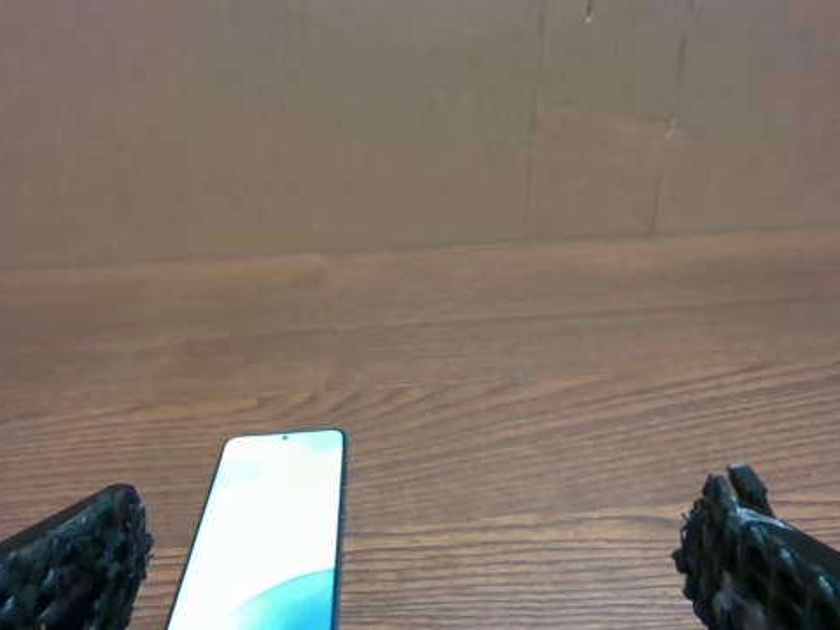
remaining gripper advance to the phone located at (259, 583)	11.5cm
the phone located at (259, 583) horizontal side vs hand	Left
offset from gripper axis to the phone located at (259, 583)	7.9cm left and 16.1cm down
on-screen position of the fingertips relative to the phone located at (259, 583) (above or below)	Above
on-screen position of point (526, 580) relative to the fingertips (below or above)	Below
